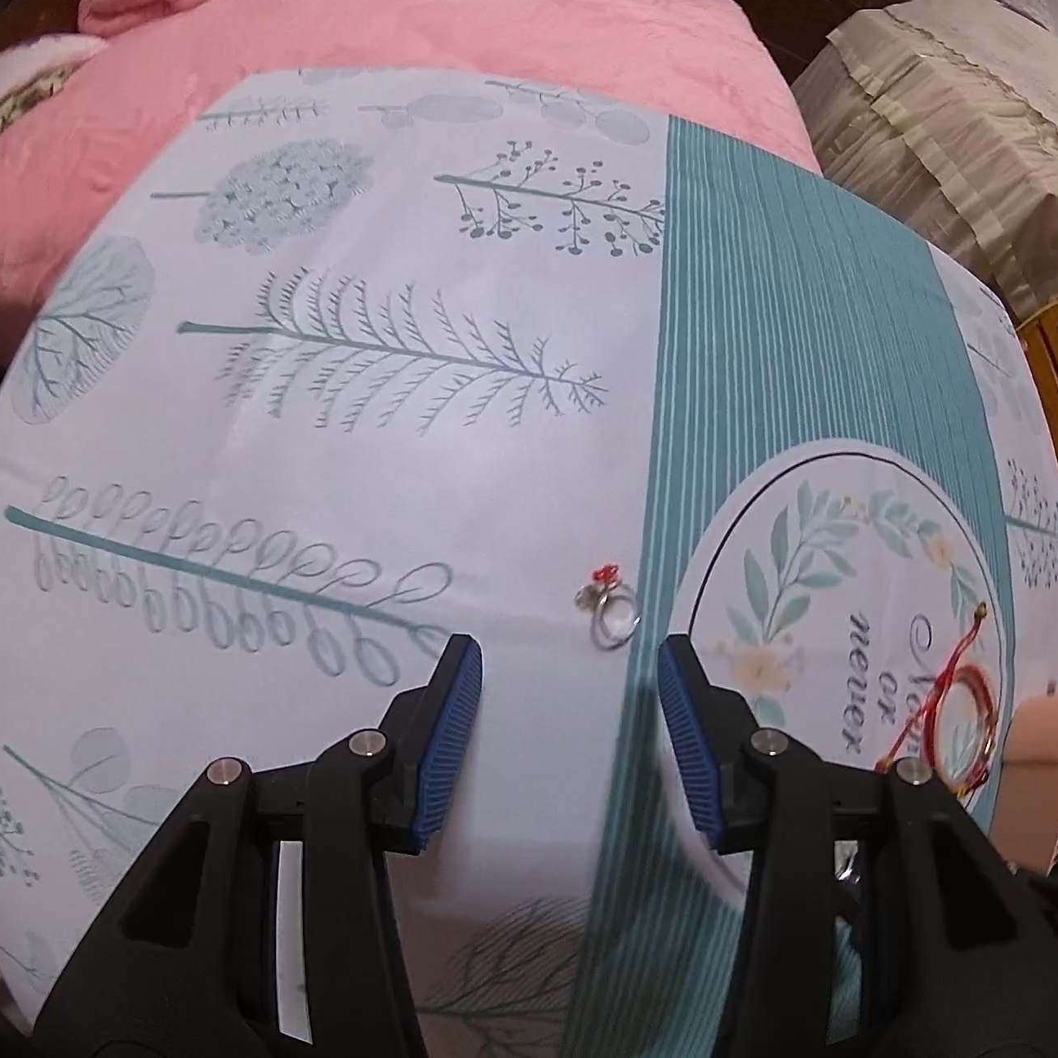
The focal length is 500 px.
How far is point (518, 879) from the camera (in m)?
0.114
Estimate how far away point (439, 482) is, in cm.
14.5
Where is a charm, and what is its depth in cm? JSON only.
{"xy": [614, 602], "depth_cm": 14.6}
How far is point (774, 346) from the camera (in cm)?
19.5
